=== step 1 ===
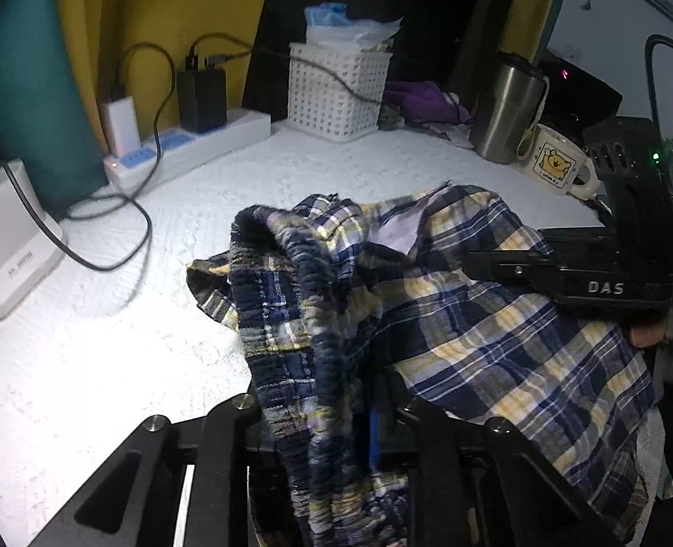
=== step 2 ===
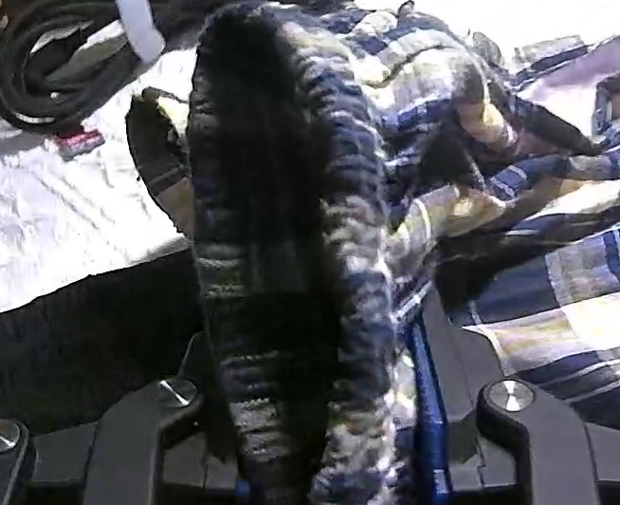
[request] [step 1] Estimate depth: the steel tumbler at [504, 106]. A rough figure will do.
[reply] About 31 cm
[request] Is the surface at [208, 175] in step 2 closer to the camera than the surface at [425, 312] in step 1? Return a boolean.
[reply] True
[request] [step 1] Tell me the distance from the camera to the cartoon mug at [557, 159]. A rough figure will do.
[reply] About 32 cm
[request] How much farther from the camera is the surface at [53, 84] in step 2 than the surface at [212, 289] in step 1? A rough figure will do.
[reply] 6 cm
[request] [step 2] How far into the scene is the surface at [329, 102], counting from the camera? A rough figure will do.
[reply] About 7 cm
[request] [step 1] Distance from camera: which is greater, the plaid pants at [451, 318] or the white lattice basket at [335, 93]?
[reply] The white lattice basket
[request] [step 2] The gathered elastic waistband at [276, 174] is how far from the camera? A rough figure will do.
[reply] About 8 cm
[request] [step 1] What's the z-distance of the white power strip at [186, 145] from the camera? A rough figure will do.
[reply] About 24 cm
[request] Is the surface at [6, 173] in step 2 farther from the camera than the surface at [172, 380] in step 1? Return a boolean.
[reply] True
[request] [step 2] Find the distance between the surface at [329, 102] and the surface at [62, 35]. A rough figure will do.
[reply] About 16 cm
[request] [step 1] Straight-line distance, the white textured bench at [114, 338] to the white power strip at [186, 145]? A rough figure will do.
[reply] About 19 cm
